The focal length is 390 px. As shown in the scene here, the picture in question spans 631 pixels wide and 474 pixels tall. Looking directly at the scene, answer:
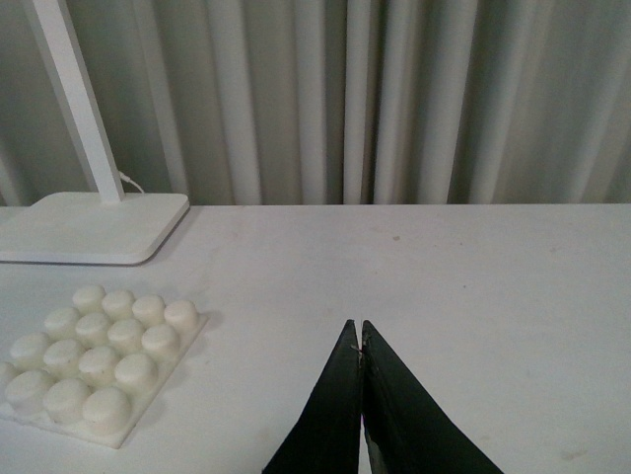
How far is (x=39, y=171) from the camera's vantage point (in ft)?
1.966

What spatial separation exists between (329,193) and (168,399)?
0.385 m

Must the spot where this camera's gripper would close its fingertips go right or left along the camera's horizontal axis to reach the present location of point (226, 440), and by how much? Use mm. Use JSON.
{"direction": "left", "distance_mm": 67}

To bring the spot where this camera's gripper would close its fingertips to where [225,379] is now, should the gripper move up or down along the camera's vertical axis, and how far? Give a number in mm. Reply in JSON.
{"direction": "down", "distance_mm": 83}

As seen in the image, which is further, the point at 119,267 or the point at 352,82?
the point at 352,82

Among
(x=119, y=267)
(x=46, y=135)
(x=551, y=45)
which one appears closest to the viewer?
(x=119, y=267)

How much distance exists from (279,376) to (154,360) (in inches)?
3.77

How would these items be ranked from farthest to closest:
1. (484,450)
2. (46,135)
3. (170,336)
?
(46,135)
(170,336)
(484,450)

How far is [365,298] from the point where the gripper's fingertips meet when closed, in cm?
28.5

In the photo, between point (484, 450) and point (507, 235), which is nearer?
point (484, 450)

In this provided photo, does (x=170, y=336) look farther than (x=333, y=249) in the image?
No

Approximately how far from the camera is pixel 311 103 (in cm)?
51.7

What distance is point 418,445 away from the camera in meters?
0.061

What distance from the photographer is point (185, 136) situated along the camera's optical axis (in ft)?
1.843

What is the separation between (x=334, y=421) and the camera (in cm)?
6.7

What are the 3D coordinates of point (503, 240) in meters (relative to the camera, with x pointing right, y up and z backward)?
(0.228, 0.002, -0.476)

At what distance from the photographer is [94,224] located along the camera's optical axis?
0.486m

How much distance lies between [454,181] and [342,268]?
0.255m

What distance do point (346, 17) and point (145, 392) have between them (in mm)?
447

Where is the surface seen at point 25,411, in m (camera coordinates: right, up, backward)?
(-0.194, -0.113, -0.259)

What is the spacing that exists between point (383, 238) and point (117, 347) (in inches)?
12.20

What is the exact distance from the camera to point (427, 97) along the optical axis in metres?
0.508

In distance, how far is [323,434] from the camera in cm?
6.4

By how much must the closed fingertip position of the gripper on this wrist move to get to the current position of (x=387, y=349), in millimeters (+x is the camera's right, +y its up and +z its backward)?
(8, -1, 14)

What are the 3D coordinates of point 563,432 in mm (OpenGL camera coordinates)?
(163, -125, -256)

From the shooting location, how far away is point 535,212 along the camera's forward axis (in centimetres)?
54.1

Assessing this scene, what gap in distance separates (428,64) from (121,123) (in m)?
0.432
